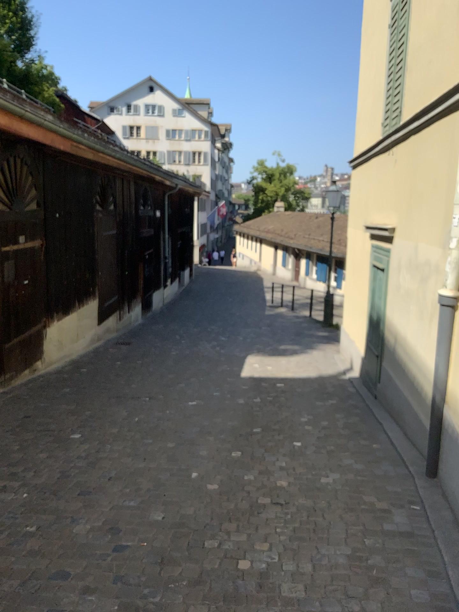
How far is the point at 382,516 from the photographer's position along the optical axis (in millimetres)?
3234

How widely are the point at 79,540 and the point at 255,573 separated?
40.9 inches

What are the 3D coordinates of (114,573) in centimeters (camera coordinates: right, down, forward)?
(-58, 136, 260)

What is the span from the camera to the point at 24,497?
3543 millimetres

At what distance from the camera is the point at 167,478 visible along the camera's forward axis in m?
3.90

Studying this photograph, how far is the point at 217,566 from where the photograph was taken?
2.68 metres

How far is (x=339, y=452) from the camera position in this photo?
4.47m

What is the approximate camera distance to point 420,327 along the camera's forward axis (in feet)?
14.2

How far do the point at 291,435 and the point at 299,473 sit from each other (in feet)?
3.16

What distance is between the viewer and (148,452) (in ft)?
14.7

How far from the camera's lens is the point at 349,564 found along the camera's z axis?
269cm

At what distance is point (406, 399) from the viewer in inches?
183

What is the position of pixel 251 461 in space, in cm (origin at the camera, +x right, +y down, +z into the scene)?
(17, 130, 426)

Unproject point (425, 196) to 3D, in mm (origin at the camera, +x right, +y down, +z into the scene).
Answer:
(1694, -939, 4473)

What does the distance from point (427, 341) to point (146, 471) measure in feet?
8.06
